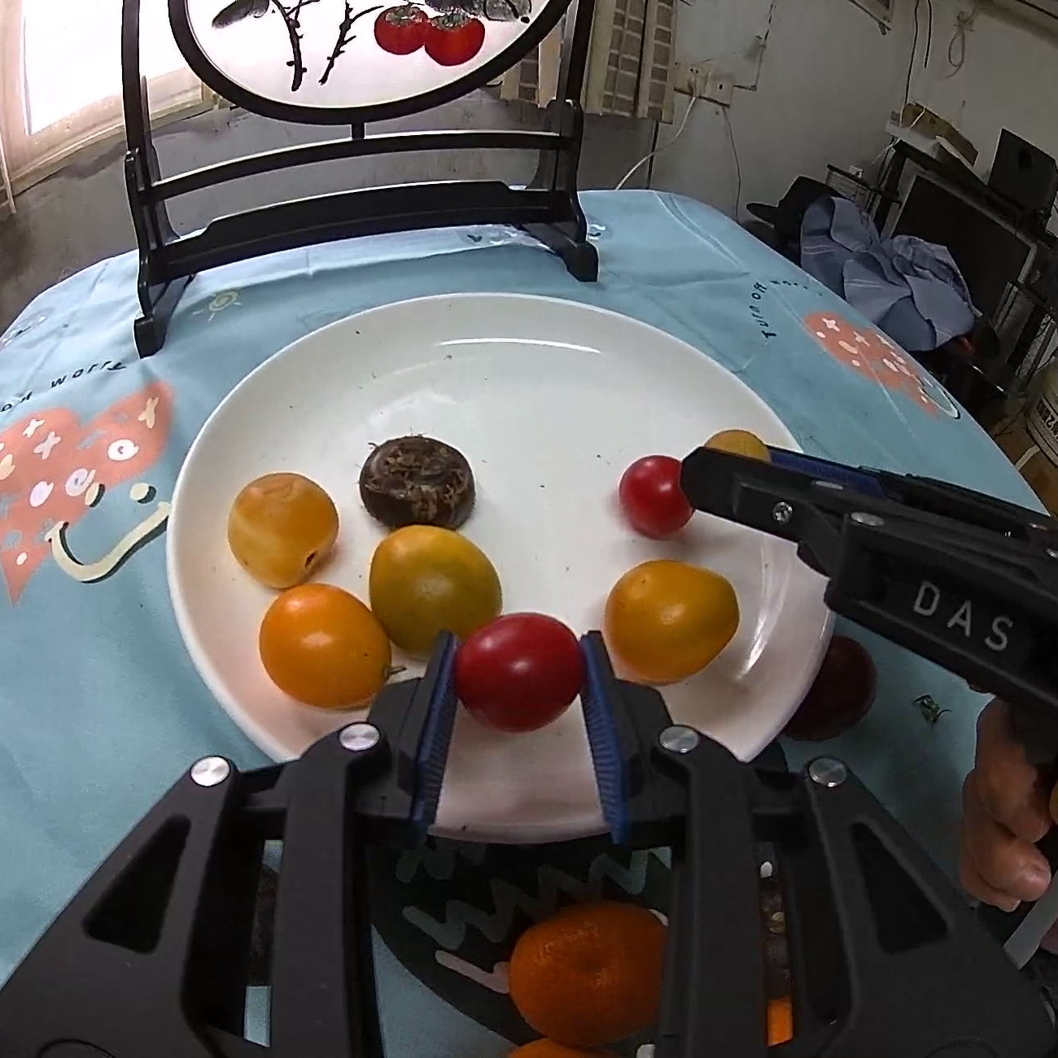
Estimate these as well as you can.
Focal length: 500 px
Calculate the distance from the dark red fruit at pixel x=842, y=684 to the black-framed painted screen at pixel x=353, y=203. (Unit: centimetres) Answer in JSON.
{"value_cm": 42.8}
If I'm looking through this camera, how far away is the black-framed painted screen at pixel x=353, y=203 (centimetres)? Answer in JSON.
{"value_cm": 32.4}
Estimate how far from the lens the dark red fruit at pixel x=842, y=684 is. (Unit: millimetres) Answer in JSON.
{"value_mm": 132}
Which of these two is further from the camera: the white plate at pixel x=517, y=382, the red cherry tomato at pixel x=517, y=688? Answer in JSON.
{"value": "white plate"}
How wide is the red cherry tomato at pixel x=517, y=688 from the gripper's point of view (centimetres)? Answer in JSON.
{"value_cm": 2.9}
